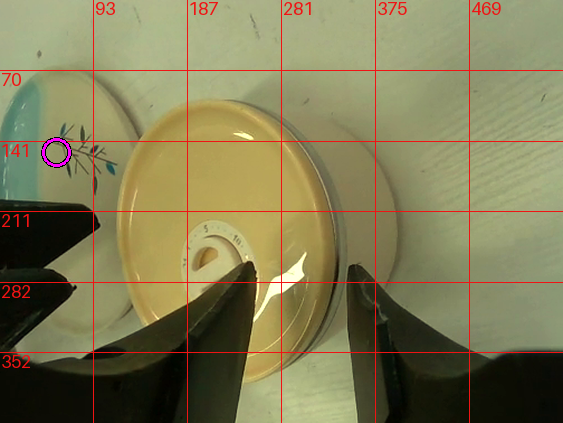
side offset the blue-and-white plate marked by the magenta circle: left by 20.2 centimetres
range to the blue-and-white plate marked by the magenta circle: 34.3 centimetres
